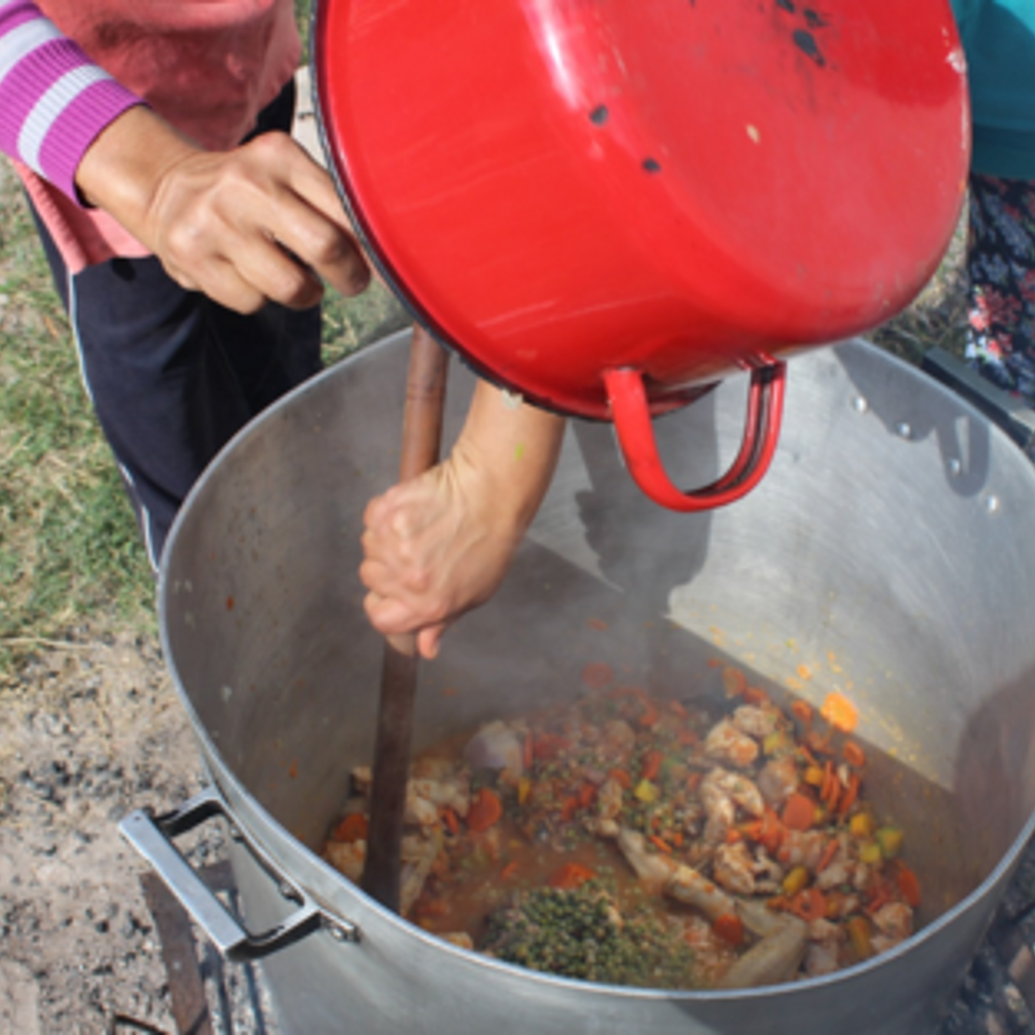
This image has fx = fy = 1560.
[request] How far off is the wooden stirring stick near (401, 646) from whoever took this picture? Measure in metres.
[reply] The wooden stirring stick near (401, 646) sits about 1.097 m away.
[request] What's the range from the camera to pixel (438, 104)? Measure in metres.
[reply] Pixel (438, 104) sits about 0.779 m away.
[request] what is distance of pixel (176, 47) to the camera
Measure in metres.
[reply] Close to 1.080 m.
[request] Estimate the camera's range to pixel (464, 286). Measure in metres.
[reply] Somewhere near 0.818 m.
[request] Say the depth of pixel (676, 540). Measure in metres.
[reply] Around 1.383 m.
